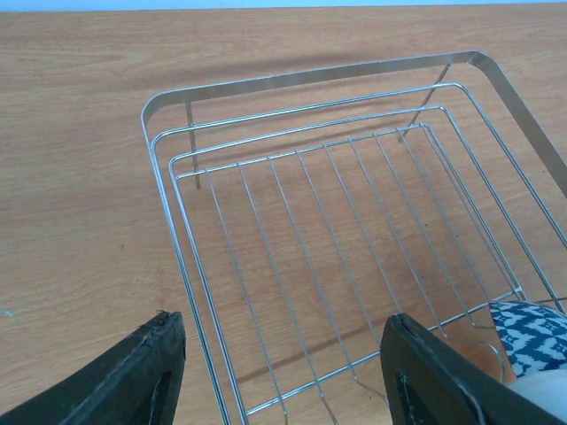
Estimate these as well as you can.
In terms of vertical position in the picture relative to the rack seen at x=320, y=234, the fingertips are further down.
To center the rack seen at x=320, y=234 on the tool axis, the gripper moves 3.4 cm to the right and 9.3 cm down.
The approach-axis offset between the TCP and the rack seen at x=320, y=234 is 21.7 cm.
